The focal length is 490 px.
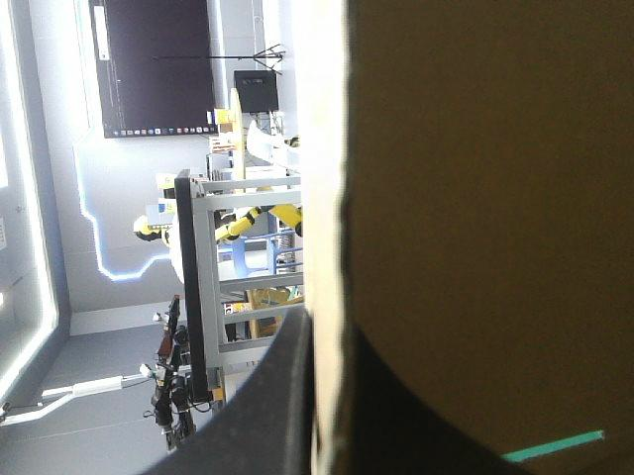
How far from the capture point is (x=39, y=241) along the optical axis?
539.7 cm

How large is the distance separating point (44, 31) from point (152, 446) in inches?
175.12

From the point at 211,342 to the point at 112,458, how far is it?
3022 mm

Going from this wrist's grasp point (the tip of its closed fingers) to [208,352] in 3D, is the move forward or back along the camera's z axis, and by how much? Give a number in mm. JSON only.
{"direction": "forward", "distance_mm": 1657}

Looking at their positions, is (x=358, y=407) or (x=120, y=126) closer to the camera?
(x=358, y=407)

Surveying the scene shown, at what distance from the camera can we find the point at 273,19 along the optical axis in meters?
5.584

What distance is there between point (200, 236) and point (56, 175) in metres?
4.769

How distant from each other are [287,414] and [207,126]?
20.070 ft

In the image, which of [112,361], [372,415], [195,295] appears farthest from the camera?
[112,361]

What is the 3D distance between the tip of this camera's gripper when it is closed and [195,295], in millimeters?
1676

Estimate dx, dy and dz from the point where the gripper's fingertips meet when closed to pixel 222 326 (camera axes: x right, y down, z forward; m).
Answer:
(-0.343, 0.395, 1.731)

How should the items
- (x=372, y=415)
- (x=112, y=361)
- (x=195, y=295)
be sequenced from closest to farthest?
(x=372, y=415) → (x=195, y=295) → (x=112, y=361)

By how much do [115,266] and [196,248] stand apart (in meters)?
4.799

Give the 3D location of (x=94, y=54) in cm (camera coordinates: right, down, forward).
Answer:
(-243.2, -177.0, 551.3)

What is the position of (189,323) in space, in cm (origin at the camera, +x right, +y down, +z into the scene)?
(-43.5, 38.9, 173.4)

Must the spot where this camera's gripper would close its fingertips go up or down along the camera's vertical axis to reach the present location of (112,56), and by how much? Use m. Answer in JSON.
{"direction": "up", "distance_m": 1.792}

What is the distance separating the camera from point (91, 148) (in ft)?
18.774

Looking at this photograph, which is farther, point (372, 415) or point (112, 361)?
point (112, 361)

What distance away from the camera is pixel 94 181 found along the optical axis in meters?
5.795

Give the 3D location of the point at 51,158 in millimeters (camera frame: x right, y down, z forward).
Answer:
(-2993, -624, 5655)

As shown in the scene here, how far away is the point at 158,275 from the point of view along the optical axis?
6.172m

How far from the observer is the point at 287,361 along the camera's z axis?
89 millimetres

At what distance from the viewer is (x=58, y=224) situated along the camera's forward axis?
5794mm

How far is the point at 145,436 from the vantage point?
426.0cm

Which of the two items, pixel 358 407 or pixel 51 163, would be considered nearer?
pixel 358 407

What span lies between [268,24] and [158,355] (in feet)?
15.266

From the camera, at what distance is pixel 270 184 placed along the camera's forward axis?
2505 mm
